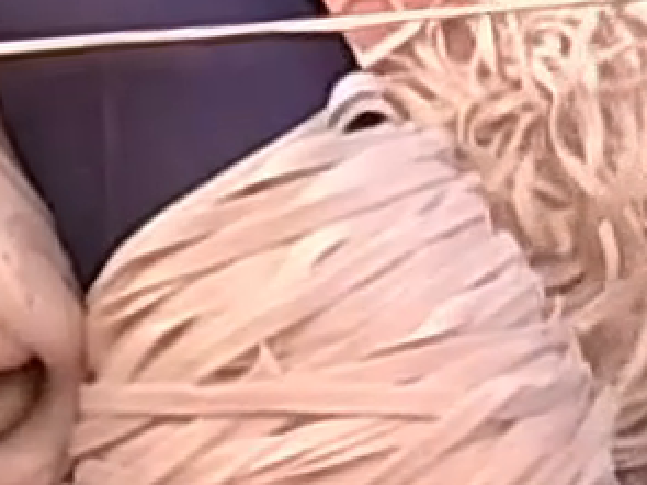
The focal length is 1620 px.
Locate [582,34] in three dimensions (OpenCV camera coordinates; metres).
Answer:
(0.135, -0.109, 0.875)

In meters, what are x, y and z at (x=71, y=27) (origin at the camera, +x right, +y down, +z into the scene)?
(-0.073, -0.062, 0.466)

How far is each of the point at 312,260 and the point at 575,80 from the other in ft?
1.41

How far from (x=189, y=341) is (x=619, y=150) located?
1.446 feet

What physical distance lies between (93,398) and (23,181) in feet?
0.24

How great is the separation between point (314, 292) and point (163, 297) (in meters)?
0.04

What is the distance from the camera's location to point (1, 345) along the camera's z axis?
463 mm

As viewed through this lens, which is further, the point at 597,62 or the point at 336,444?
the point at 597,62

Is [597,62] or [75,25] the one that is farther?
[597,62]

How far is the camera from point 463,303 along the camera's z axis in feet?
1.50

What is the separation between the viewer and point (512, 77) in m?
0.89

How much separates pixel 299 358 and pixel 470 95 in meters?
0.47

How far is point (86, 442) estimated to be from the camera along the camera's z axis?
473 millimetres

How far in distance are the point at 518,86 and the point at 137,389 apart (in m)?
0.47

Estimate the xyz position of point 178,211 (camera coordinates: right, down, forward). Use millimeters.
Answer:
(-41, -9, 459)

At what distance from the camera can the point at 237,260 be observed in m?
0.45

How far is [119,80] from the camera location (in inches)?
18.39

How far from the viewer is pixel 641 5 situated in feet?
2.94

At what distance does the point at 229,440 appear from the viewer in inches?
17.15

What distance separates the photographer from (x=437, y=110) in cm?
88.6

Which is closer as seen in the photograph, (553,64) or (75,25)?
(75,25)
